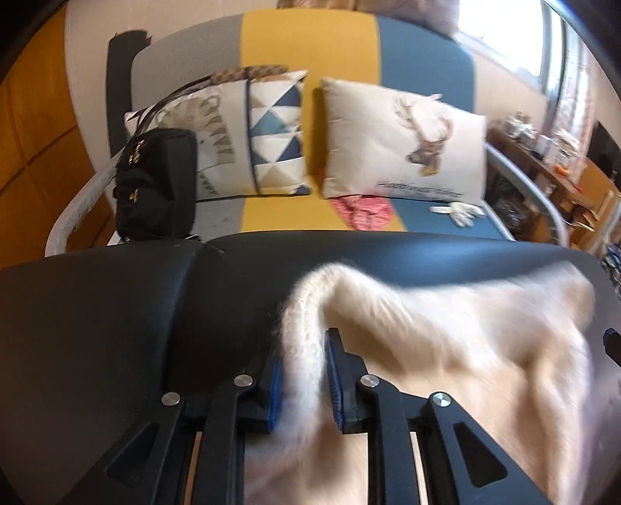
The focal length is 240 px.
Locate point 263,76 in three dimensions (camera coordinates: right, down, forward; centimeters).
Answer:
(-9.6, -44.5, 40.6)

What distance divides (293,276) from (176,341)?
0.110 m

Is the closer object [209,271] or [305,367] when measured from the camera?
[305,367]

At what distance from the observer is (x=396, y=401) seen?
0.212 feet

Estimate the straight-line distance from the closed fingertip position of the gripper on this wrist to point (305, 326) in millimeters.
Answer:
29

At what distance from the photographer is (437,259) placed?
0.703 feet

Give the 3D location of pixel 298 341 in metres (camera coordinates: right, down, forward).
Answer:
(-0.003, 0.030, 0.099)

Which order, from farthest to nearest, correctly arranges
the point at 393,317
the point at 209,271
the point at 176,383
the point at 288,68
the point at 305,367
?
the point at 288,68, the point at 209,271, the point at 176,383, the point at 393,317, the point at 305,367

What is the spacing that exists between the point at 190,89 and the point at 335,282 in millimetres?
622

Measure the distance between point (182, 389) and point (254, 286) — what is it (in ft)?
0.328

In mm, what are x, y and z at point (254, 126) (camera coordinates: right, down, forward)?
(-111, -314, 442)

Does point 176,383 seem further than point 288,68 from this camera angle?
No

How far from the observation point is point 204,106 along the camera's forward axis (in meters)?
0.413

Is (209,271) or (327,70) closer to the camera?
(209,271)

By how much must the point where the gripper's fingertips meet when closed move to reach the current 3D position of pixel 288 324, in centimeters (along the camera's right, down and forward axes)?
(-0.8, -1.1, -2.5)

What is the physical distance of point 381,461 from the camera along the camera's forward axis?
0.142ft

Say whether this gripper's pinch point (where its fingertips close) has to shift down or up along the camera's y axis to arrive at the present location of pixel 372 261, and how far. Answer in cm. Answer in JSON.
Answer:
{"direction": "up", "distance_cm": 4.4}

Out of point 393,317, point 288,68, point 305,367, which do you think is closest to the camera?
point 305,367

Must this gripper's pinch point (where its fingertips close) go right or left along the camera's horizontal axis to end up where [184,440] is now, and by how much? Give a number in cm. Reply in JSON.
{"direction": "left", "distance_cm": 3.9}

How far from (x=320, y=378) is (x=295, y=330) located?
0.023 metres

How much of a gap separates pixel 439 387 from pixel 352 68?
68.7cm

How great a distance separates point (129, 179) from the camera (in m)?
0.424

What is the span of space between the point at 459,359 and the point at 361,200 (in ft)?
1.601

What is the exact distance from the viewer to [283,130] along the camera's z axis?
0.467 metres

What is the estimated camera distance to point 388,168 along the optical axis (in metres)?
0.508

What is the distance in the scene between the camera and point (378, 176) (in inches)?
20.60

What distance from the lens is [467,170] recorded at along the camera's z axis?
51.4 centimetres
